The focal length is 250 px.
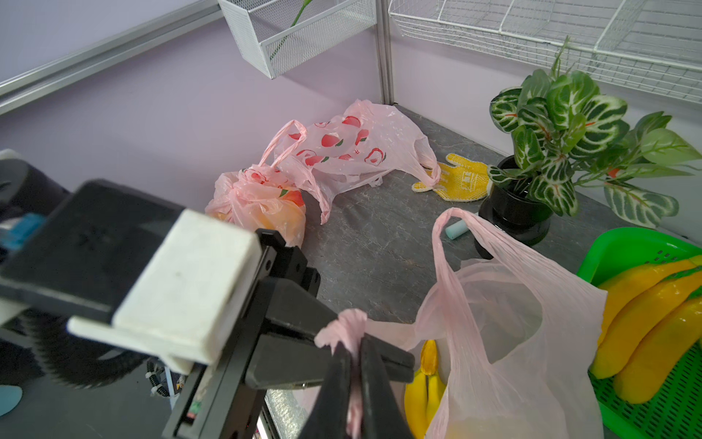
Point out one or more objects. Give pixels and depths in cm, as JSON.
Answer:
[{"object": "twisted handle", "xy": [348, 323], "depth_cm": 9.3}]

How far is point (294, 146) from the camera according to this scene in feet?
1.62

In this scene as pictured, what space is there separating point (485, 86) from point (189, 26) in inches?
24.35

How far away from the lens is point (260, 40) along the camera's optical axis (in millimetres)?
494

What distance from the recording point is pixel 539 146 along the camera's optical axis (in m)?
0.27

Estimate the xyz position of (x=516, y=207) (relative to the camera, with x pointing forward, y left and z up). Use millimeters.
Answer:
(344, -229, 7)

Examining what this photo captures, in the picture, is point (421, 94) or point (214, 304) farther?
point (421, 94)

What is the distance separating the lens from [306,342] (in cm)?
11.7

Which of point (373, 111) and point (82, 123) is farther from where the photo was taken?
point (373, 111)

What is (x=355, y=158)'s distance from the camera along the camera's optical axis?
0.66m

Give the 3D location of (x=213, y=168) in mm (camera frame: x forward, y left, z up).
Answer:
(619, 352, 106)

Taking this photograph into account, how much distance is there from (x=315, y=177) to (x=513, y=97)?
390 mm

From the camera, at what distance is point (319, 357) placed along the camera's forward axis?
11.5 cm

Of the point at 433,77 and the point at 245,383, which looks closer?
the point at 245,383

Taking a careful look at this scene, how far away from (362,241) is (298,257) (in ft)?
1.31

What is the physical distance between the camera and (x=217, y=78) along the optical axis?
528 mm

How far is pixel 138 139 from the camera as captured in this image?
1.615 ft

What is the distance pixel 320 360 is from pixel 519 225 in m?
0.39
